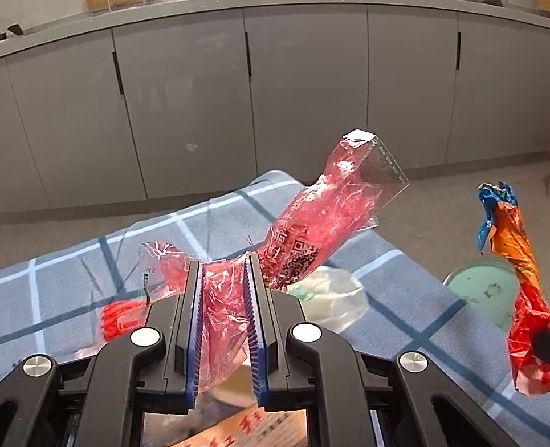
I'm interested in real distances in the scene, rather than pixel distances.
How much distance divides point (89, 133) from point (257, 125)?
0.599m

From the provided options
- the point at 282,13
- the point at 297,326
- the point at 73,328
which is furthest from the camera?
the point at 282,13

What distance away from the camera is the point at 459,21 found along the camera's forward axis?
104.9 centimetres

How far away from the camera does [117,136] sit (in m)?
1.115

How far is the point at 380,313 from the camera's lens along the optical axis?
1.090 feet

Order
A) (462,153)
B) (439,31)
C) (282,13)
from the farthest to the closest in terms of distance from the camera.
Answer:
(462,153), (439,31), (282,13)

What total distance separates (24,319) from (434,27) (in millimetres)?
1408

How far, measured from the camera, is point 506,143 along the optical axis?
1.416 meters

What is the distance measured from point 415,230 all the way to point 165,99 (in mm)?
982

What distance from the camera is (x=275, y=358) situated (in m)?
0.074

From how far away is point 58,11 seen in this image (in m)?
1.215

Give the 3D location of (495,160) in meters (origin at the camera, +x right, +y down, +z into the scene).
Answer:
(1.099, -0.265, 1.469)

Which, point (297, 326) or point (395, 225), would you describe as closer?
point (297, 326)

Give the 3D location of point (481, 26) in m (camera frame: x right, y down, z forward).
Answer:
(0.868, -0.731, 1.067)

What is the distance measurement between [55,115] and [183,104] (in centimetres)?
47.4

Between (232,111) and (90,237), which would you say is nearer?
(232,111)

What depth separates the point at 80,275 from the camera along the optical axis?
366mm

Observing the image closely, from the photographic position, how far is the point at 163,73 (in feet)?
3.339

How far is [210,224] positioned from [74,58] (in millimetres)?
909

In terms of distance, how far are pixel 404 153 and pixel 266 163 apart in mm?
570

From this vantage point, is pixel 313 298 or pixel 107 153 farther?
pixel 107 153

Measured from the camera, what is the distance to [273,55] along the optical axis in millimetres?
1045

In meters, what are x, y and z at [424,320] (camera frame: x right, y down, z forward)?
(0.149, 0.097, 0.319)
